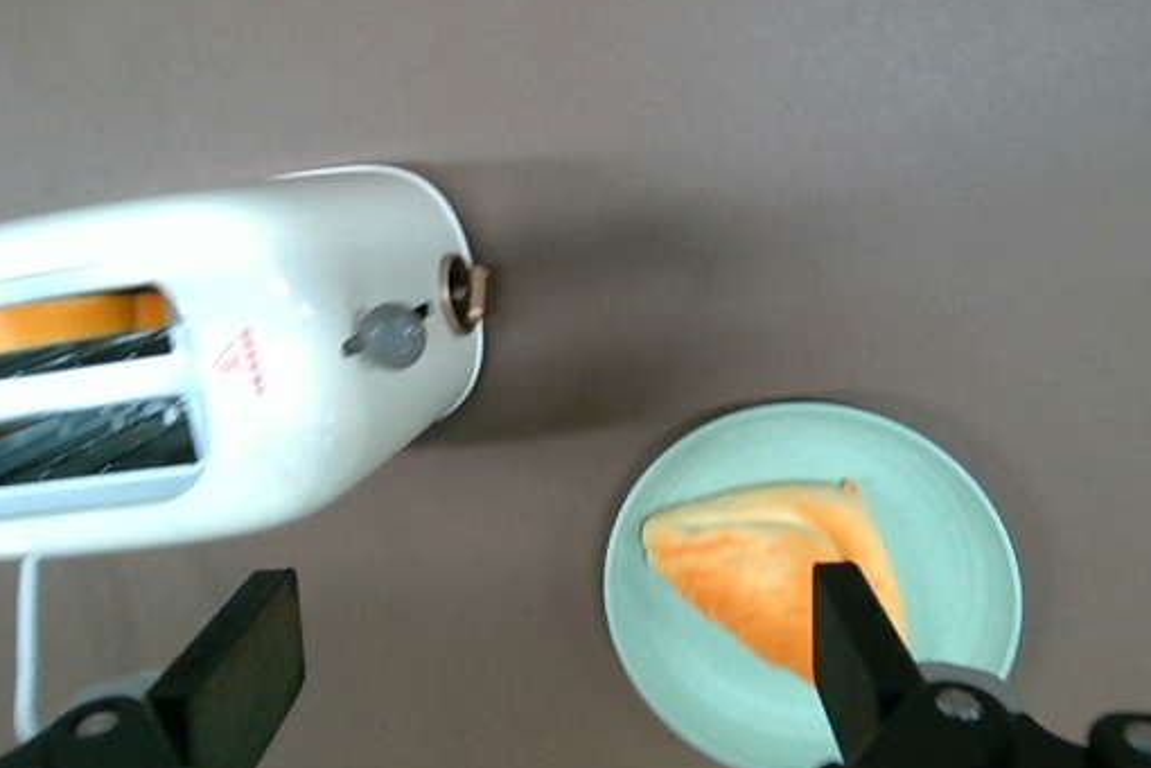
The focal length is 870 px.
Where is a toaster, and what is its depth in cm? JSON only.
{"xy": [274, 396], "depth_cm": 30.0}
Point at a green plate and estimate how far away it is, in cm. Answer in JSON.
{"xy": [949, 498], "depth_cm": 42.0}
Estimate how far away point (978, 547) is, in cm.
41.9
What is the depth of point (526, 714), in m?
0.487
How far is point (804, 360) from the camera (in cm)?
43.3
